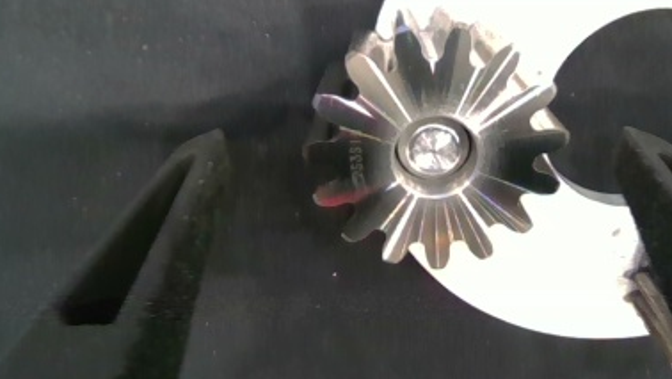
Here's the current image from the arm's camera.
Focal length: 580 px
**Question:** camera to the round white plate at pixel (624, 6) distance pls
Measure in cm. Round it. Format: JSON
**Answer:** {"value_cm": 13}

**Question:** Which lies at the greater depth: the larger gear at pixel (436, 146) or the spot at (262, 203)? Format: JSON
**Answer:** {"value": "spot at (262, 203)"}

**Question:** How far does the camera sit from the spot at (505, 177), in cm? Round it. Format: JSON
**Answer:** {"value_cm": 11}

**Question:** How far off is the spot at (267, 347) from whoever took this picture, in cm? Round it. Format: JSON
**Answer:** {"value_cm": 18}

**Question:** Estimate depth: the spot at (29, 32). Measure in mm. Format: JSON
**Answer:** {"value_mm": 144}

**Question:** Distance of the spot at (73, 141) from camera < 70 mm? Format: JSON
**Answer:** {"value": false}

